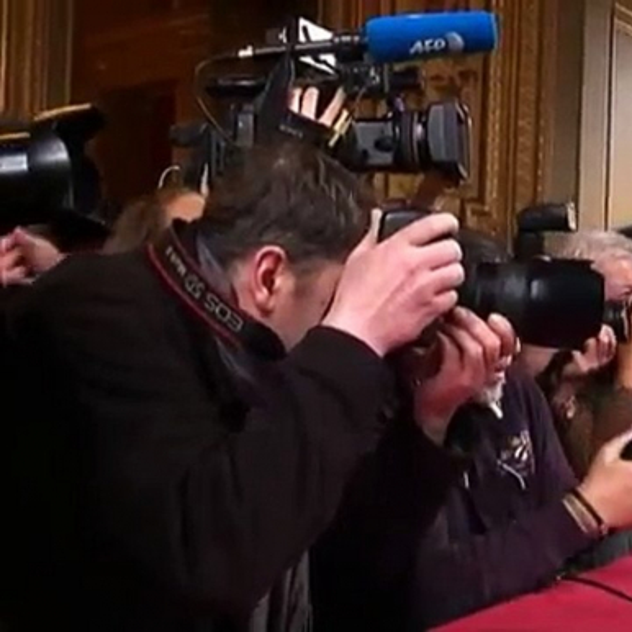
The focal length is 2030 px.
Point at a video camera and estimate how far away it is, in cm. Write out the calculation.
Pixel: (359, 84)
Opposite edges: (172, 130), (493, 48)
Apparent span = √((493 − 172)² + (130 − 48)²) = 331 px
Actual span ≈ 46.9 cm
Distance from the camera = focal length × actual span ÷ apparent span = 2030 × 46.9 ÷ 331 = 287.6 cm
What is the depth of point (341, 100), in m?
2.88
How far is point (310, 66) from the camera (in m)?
2.90
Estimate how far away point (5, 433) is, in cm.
267.9
